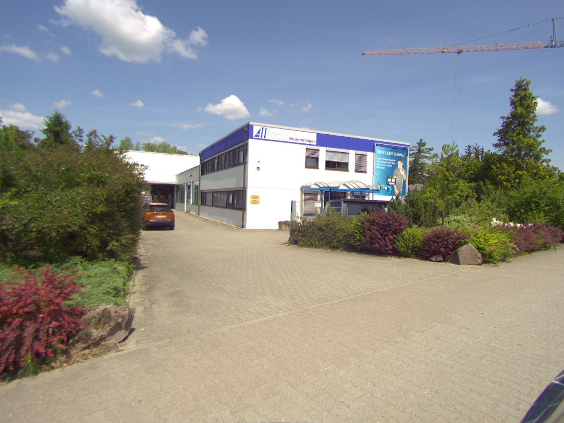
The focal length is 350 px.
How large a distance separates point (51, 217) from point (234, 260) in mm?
4637

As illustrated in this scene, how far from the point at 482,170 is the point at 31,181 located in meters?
24.2

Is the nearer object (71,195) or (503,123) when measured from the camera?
(71,195)

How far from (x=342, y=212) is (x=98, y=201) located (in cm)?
1029

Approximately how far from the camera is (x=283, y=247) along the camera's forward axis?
41.4 feet

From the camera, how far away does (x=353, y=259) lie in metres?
9.80

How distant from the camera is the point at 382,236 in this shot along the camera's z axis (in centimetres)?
1080

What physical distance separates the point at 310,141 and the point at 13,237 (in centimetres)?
1969

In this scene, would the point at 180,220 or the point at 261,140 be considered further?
the point at 180,220

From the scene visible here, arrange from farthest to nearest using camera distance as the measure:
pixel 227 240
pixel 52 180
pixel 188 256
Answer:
pixel 227 240 → pixel 188 256 → pixel 52 180

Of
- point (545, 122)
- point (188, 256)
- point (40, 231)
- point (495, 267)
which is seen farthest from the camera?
point (545, 122)

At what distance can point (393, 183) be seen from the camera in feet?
86.1

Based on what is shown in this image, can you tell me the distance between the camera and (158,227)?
21.6 meters

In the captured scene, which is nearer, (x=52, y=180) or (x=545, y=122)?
(x=52, y=180)

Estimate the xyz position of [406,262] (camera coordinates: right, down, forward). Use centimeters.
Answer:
(336, 131, 943)

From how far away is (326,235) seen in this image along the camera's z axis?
12438mm

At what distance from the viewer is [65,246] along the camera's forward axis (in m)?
5.87

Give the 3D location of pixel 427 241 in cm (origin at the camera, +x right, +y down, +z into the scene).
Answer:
(419, 84, 1007)

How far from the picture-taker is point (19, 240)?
17.0ft

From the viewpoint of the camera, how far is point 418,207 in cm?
1517

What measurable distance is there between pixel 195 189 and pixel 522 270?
33.7m

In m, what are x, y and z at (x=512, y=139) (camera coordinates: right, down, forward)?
(13.99, -4.18, 21.19)

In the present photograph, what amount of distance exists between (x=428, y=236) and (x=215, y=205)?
2246 cm
